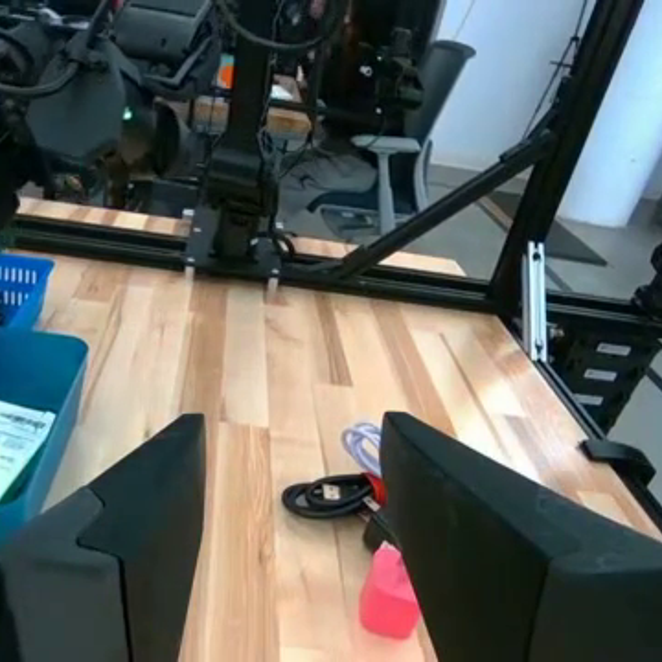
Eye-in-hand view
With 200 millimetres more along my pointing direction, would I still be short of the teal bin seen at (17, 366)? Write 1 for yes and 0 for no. 1
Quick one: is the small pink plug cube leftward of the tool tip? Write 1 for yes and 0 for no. 0
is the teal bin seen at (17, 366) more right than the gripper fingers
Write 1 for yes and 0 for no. 0
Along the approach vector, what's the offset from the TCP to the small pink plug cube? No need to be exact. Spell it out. One hundred eighty-one millimetres.
